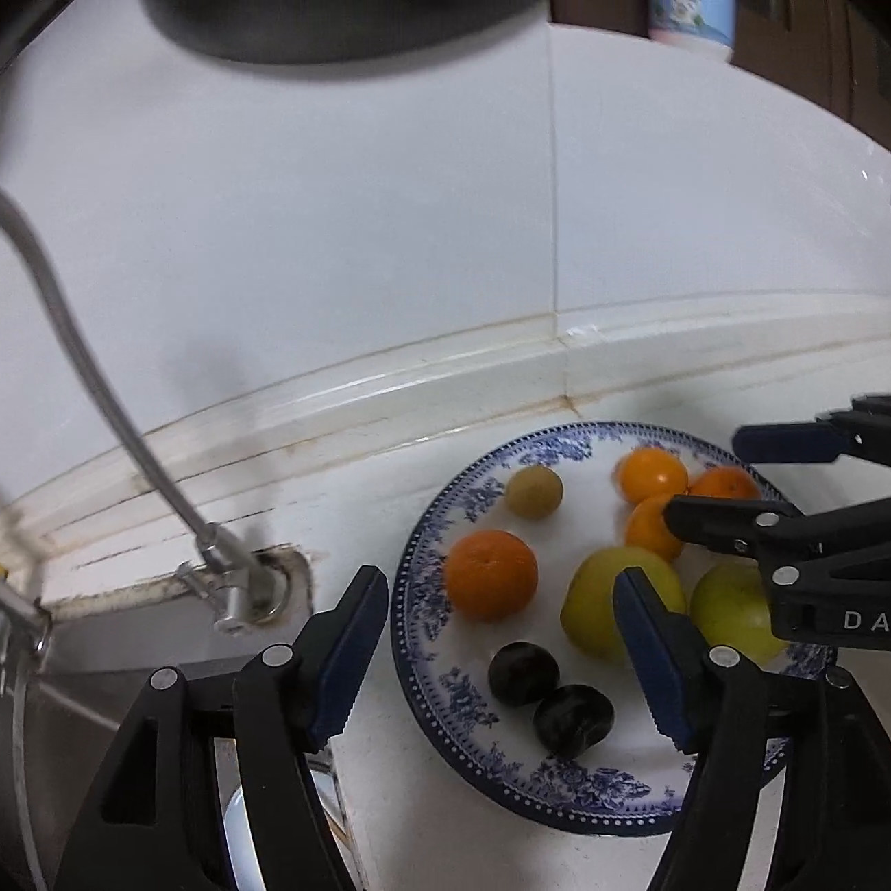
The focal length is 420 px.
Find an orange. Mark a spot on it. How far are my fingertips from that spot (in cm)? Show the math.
Where the fingertips would meet: at (500, 575), depth ≈ 13.1 cm
Orange: at (491, 574), depth ≈ 16.3 cm
Forward = object depth − fingertip depth = 16.3 − 13.1 = 3.2 cm
Right of the fingertips ≈ -0.4 cm
Down from the fingertips ≈ 0.8 cm
Straight-line distance = √(forward² + right² + down²) = √(3.2² + (-0.4)² + 0.8²) = 3.3 cm
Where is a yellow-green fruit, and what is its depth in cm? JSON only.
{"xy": [587, 617], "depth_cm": 14.6}
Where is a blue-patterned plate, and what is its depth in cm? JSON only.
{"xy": [628, 784], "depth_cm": 12.0}
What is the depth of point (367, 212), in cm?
17.5
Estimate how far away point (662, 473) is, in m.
0.202
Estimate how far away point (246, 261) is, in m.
0.168
